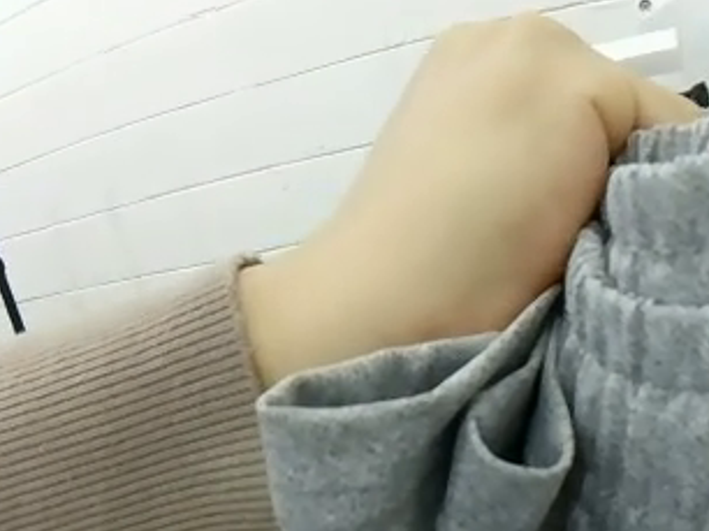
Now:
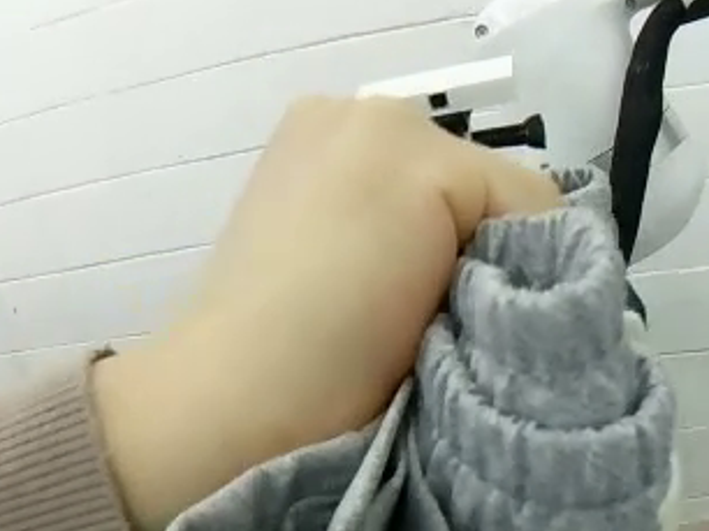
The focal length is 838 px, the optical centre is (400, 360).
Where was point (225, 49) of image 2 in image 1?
[363, 41]
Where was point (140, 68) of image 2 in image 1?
[278, 61]
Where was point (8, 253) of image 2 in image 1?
[152, 246]
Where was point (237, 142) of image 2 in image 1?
[378, 132]
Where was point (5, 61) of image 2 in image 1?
[144, 58]
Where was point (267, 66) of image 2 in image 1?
[405, 56]
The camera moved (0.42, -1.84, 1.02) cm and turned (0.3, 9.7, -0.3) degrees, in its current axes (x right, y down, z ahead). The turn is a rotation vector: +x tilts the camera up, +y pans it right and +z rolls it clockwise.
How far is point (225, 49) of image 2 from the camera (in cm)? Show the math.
In image 1: (363, 41)
Lens distortion: too large to triangulate
Depth by eye ≈ 163.4 cm
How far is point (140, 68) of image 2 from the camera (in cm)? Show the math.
In image 1: (278, 61)
Lens distortion: too large to triangulate
Depth by eye ≈ 166.7 cm
